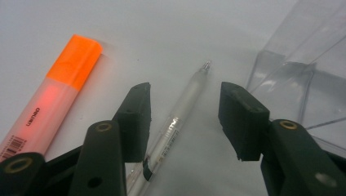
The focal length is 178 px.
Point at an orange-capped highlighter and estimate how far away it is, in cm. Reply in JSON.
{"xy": [52, 110], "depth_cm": 11.6}
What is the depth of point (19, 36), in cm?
15.3
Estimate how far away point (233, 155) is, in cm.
12.0
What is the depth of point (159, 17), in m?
0.162
